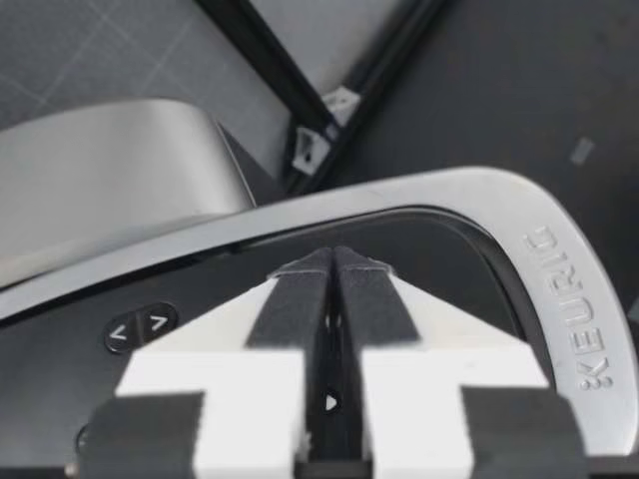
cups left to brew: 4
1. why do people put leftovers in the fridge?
the cold slows down bacteria, so the food stays good for longer.
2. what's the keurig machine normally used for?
brewing coffee
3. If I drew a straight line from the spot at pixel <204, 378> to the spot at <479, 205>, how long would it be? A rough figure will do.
13 cm.
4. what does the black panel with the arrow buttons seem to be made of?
plastic
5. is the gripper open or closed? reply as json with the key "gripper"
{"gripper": "closed"}
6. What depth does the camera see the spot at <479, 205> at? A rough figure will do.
18 cm.
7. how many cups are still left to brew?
4 cups
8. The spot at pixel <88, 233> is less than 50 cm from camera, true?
Yes.
